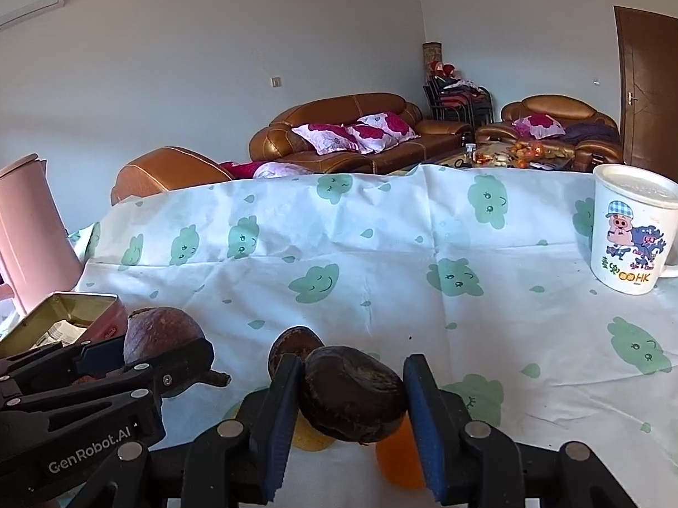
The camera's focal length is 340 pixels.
> Any idea how wide the dark brown wrinkled fruit at pixel 350,396 is?
a. 71 millimeters
b. 34 millimeters
c. 16 millimeters
b. 34 millimeters
> What's the as-the-crow-flies distance from the cartoon-printed mug at pixel 639,207 to the orange at pixel 397,451?
a. 361 millimeters
b. 247 millimeters
b. 247 millimeters
> Which of these two is further from the camera: the orange at pixel 397,451, the cartoon-printed mug?
a. the orange
b. the cartoon-printed mug
b. the cartoon-printed mug
